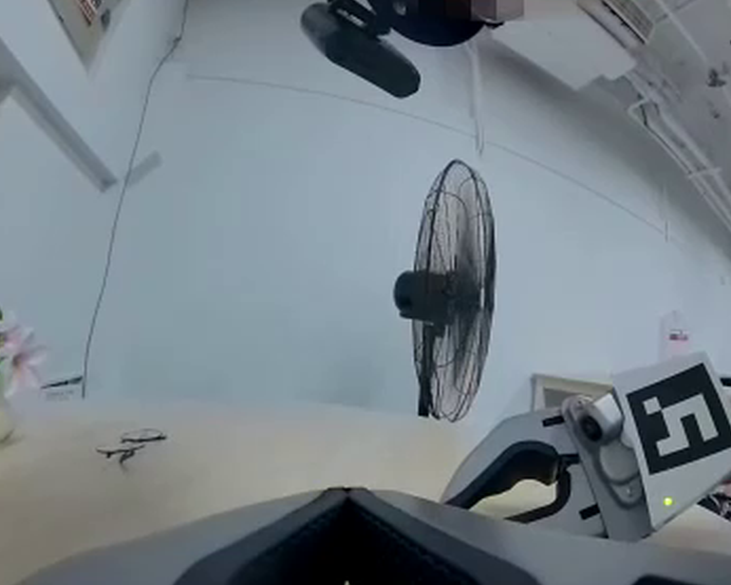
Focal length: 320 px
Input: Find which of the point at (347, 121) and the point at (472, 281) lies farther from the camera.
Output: The point at (347, 121).
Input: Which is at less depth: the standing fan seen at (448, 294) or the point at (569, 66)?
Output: The standing fan seen at (448, 294).
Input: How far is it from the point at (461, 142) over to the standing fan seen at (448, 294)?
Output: Around 1.29 m.
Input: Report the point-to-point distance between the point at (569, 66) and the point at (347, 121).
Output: Around 1.78 m.
